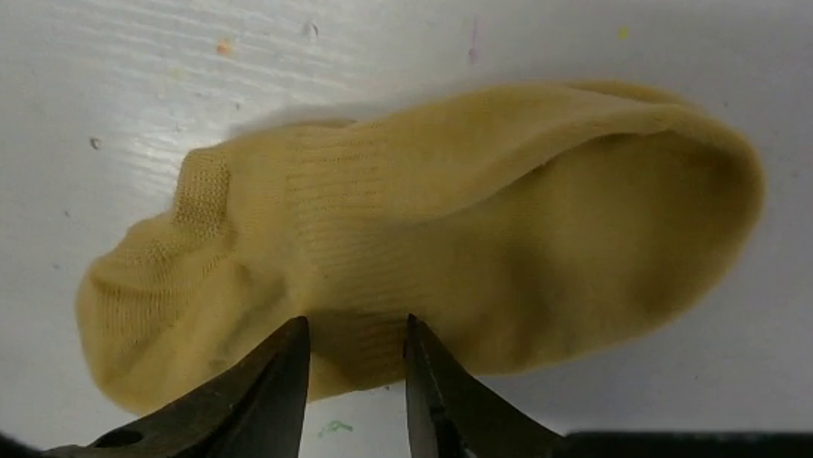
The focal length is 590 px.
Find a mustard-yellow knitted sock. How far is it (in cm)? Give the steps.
Position in the image: (540, 220)
Endpoints: (79, 308), (762, 181)
Apparent size = √((762 − 79)² + (308 − 181)²) = 695 px
Real size ≈ 16.5 cm
Distance from the camera = focal length × real size / apparent size = 590 × 16.5 / 695 = 14.0 cm
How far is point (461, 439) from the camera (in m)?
0.075
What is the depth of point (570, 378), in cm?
15.8
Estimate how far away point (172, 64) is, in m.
0.140
